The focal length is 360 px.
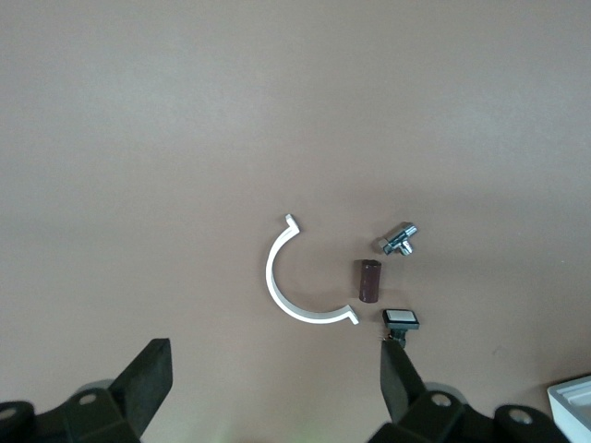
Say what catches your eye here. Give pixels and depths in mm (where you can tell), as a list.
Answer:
- small black switch [401,320]: 548 mm
- white half-ring [285,303]
- brown cylinder [370,280]: 539 mm
- metal fitting [399,239]: 527 mm

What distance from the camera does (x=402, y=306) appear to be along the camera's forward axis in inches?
22.59

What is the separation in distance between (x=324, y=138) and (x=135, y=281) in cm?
37.1

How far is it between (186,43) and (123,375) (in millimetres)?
484

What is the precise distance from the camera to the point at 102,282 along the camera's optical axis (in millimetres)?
571

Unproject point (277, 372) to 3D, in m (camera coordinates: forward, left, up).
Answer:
(0.604, 0.035, -0.249)

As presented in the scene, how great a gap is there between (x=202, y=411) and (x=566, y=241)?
65.9 centimetres

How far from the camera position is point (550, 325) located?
579 millimetres

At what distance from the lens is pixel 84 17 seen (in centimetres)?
48.1

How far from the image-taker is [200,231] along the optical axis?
21.61 inches

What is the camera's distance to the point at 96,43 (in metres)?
0.489

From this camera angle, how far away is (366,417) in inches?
24.52

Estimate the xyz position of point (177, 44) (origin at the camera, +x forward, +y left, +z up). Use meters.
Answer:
(0.488, 0.166, 0.248)

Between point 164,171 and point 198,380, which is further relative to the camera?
point 198,380

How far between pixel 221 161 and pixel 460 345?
485mm

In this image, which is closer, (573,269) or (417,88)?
(417,88)

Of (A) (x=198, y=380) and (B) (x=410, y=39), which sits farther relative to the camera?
(A) (x=198, y=380)

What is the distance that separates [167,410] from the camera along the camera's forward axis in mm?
625
